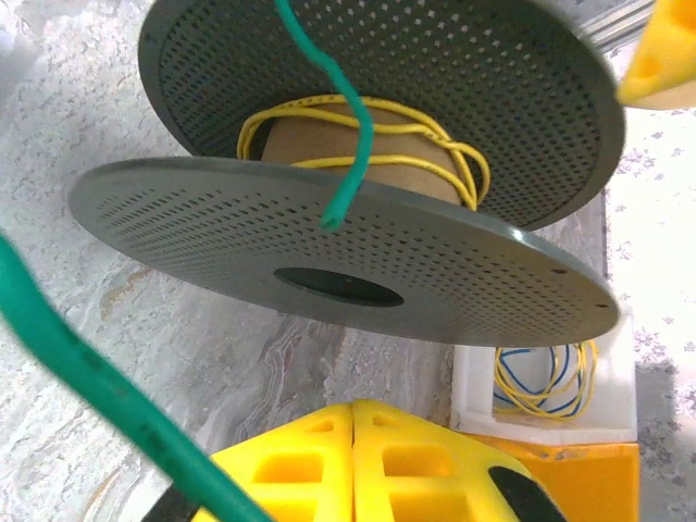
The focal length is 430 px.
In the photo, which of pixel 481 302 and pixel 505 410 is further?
pixel 505 410

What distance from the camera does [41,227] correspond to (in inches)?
7.96

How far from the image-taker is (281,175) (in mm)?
86

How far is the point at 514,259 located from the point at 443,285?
29 mm

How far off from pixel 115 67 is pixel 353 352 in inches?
8.87

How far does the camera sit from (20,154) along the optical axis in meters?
0.20

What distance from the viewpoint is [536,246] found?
0.304ft

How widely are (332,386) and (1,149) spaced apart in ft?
0.73

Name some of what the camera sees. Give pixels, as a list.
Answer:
- green cable [364, 143]
- yellow cable [469, 174]

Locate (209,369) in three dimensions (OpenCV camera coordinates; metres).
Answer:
(-0.080, 0.061, 0.241)

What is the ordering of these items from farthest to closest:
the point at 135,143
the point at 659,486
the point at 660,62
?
1. the point at 659,486
2. the point at 135,143
3. the point at 660,62

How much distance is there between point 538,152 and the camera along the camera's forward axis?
15.6cm

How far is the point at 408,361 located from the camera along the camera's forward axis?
0.33 meters

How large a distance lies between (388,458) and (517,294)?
0.220 feet

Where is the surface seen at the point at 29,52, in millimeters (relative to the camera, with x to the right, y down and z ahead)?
(-157, -103, 207)

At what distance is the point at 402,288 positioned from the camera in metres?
0.14

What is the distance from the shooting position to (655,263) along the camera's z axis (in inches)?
20.00

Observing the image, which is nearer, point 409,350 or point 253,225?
point 253,225
